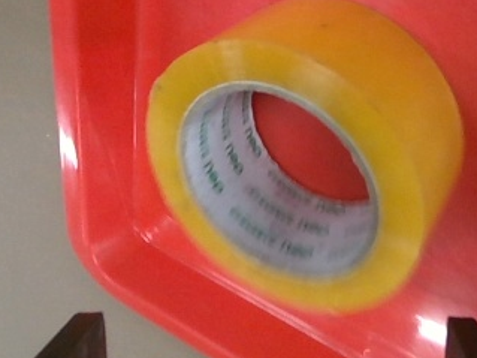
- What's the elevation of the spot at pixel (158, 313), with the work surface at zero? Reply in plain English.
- The spot at pixel (158, 313) is 30 mm above the work surface.
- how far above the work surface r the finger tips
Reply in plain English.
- To bring its tips level with the work surface, the hand must descend 96 mm.
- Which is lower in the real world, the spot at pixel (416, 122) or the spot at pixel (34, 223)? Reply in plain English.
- Of the spot at pixel (416, 122) and the spot at pixel (34, 223), the spot at pixel (34, 223) is lower.
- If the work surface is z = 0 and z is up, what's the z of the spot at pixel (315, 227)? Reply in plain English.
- Relative to the work surface, the height of the spot at pixel (315, 227) is 21 mm.
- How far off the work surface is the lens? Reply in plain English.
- The camera is 193 mm above the work surface.
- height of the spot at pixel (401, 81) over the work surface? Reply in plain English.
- The spot at pixel (401, 81) is 26 mm above the work surface.
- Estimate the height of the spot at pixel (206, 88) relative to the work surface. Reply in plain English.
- The spot at pixel (206, 88) is 49 mm above the work surface.
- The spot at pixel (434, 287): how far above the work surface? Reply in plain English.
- Relative to the work surface, the height of the spot at pixel (434, 287) is 0 mm.
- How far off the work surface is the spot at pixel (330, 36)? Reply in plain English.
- The spot at pixel (330, 36) is 30 mm above the work surface.
